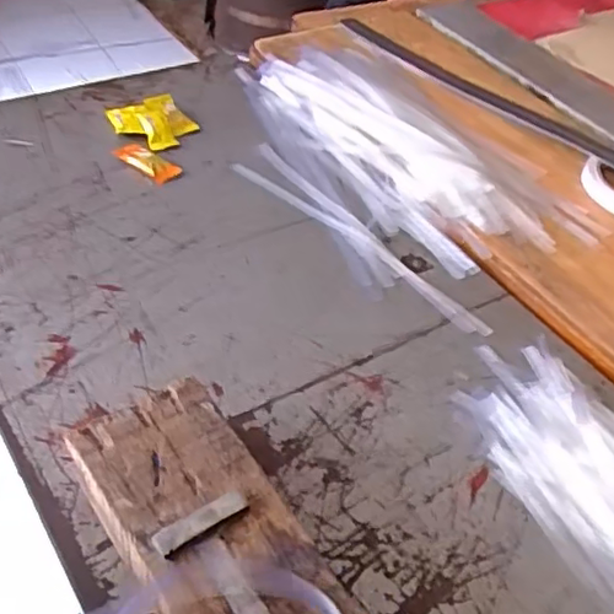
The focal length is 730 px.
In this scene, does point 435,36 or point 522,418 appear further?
point 435,36

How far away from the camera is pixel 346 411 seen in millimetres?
435

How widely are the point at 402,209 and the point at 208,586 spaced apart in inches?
14.02

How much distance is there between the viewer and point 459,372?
47.0 centimetres

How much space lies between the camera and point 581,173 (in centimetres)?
63.6

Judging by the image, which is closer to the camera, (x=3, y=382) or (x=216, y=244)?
(x=3, y=382)

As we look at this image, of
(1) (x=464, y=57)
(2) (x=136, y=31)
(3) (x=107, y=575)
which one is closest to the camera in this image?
(3) (x=107, y=575)

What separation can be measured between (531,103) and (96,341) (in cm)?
49.8

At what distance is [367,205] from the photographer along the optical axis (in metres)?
0.575

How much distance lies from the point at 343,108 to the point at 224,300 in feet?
0.842

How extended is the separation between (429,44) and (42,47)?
1.794 m

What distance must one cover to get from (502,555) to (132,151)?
40.7 centimetres

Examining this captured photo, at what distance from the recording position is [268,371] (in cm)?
44.6

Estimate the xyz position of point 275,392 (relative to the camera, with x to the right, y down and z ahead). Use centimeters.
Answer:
(-1.9, 5.2, 43.7)

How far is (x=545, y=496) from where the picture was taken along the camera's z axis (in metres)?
0.405

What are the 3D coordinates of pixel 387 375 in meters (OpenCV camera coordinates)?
(0.051, 0.043, 0.458)

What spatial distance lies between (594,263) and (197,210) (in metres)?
0.303

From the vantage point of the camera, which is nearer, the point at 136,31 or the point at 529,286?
the point at 529,286

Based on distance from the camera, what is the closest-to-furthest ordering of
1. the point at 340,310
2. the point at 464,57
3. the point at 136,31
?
the point at 340,310 < the point at 464,57 < the point at 136,31

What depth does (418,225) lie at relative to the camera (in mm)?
568

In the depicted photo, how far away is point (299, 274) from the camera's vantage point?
20.40 inches

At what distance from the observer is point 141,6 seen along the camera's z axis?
8.416ft

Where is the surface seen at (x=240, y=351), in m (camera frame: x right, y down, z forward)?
(-0.042, 0.028, 0.456)
